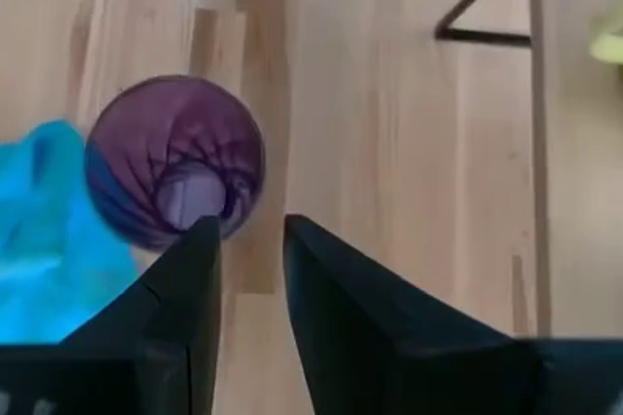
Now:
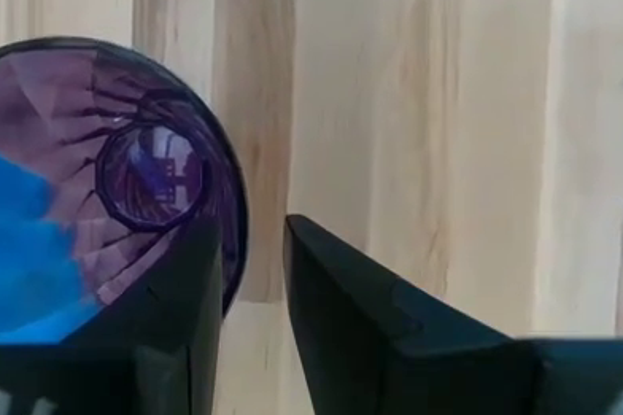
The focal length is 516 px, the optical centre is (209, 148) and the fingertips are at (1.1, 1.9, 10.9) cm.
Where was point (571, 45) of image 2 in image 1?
[471, 131]
